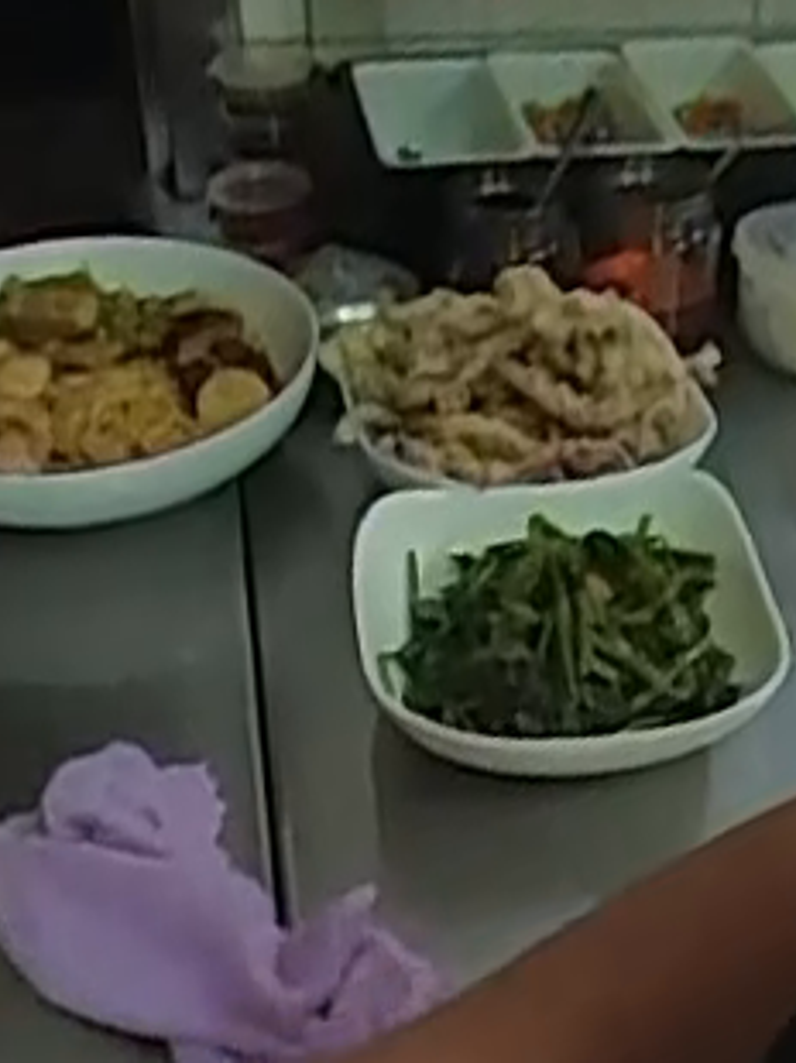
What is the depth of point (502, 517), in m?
0.68
